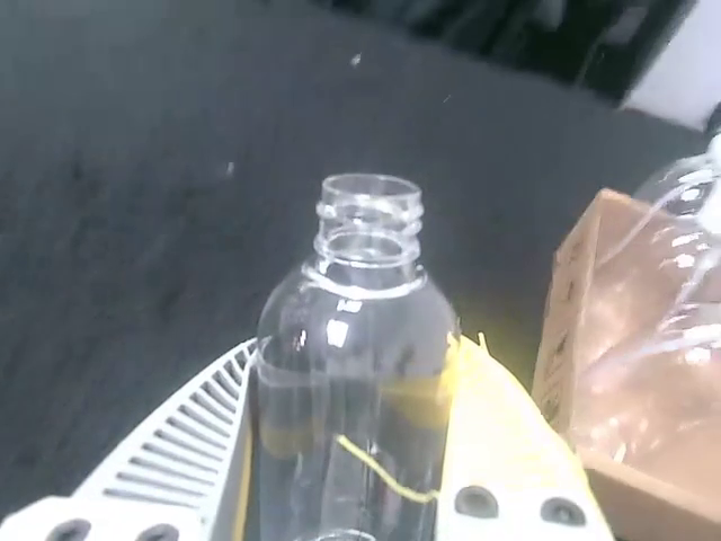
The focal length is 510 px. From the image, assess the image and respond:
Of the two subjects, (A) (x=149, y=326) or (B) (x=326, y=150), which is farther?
(B) (x=326, y=150)

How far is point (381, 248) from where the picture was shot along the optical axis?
0.314ft

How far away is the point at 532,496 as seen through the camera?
0.08 metres

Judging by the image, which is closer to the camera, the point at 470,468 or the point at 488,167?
the point at 470,468

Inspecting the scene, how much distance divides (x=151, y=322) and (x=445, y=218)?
0.18m

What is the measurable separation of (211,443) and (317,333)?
27mm

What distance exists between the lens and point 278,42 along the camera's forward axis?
41.7 cm

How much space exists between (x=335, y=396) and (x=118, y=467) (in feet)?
0.12

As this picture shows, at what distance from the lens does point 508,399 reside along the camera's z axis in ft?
0.33

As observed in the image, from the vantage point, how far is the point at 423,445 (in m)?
0.10

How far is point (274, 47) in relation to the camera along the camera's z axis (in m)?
0.41

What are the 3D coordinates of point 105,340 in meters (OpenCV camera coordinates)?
(-0.112, 0.036, 0.238)

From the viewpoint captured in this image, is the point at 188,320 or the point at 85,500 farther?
the point at 188,320

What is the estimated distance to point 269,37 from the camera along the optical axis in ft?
1.38

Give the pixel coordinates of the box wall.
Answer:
[580,339]

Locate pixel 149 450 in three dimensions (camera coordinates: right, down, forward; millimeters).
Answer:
(-33, 32, 87)

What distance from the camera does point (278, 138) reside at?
34.5cm

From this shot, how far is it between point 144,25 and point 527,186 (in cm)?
32.0
